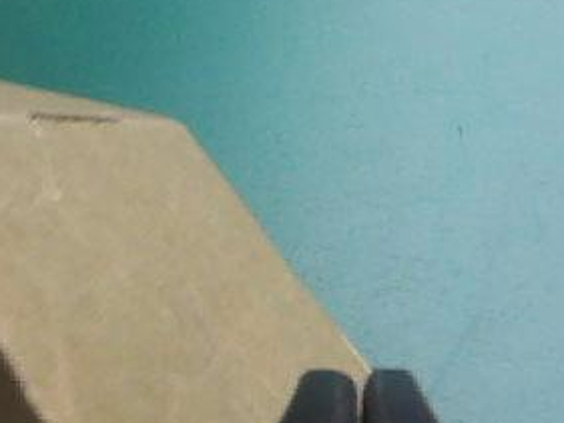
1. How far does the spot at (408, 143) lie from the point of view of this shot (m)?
About 0.452 m from the camera.
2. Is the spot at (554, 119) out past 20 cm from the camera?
Yes.
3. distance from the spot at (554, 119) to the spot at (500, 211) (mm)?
Best guess: 52 mm.
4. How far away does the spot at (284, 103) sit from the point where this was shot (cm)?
Roughly 46.2 cm.
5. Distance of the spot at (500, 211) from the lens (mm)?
The camera is 439 mm from the spot at (500, 211).
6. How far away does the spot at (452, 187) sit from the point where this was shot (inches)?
The depth is 17.5 in.
